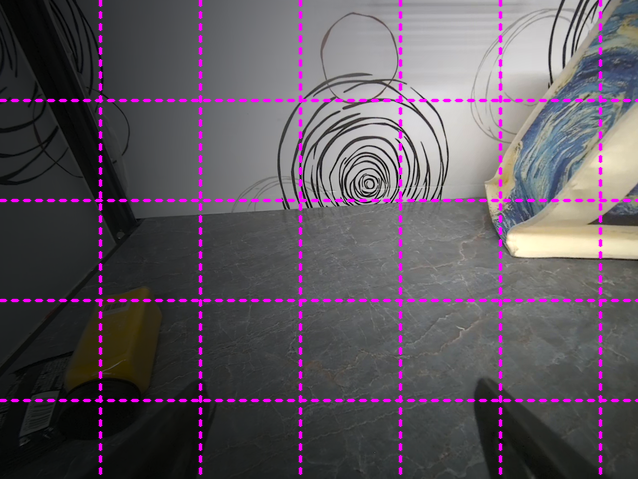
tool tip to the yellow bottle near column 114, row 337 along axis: 9.9 cm.
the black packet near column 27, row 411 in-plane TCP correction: Left by 21.9 cm / down by 10.6 cm.
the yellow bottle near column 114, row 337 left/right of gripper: Left.
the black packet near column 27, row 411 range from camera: 19.6 cm.
